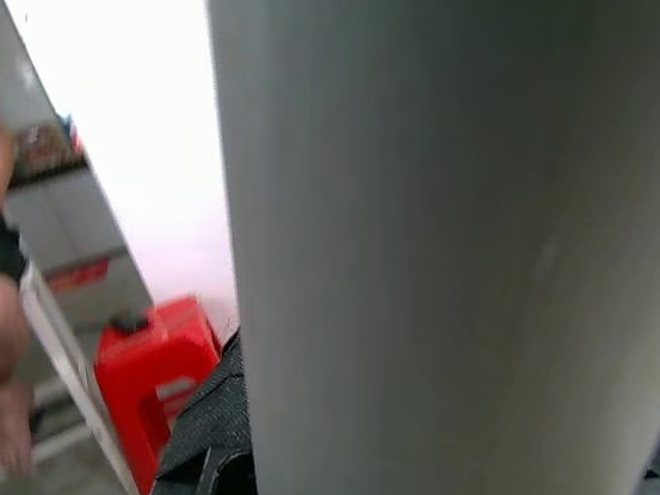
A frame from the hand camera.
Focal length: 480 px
how far between the point at (556, 353) and the point at (247, 156)
Use centimetres. Number only. 3.7
Give me the depth of the point at (344, 323). Use centimetres. Number only. 4.9
please estimate depth for the point at (221, 477)
Use centimetres. Number only. 6.2
Is the gap between the camera and the point at (556, 353) smaller than 2.8 cm? No.
